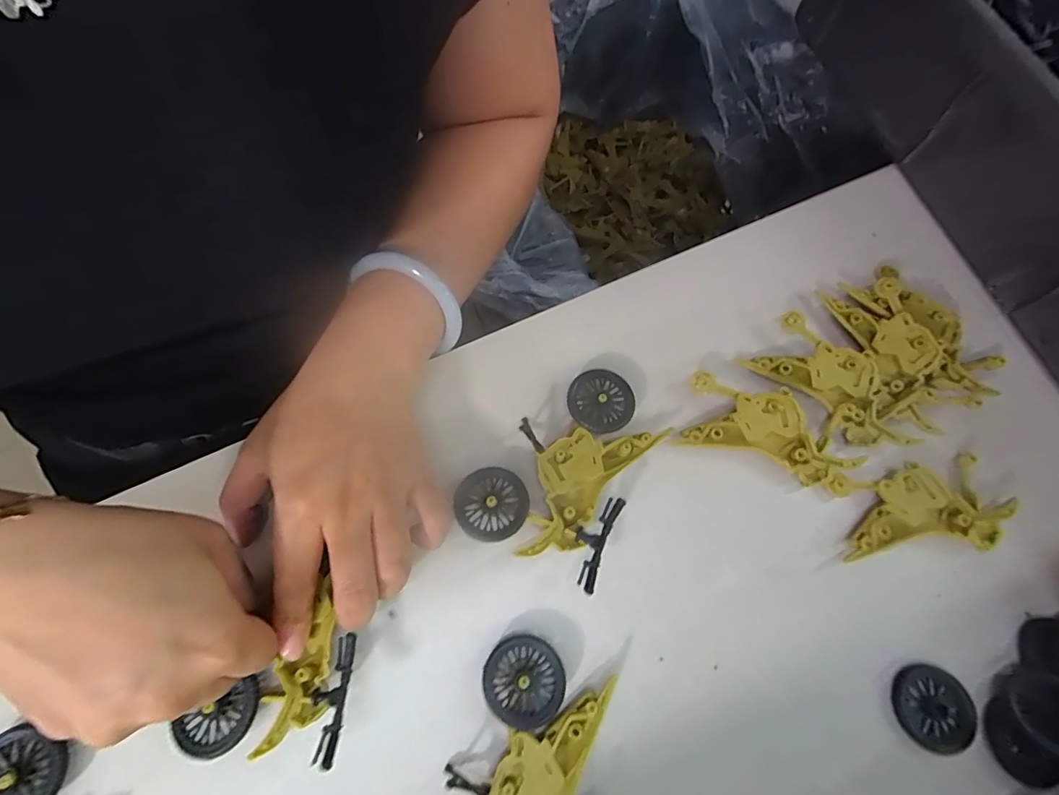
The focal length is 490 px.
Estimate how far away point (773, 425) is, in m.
0.267
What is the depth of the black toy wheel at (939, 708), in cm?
23.6
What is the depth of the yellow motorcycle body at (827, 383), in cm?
28.2
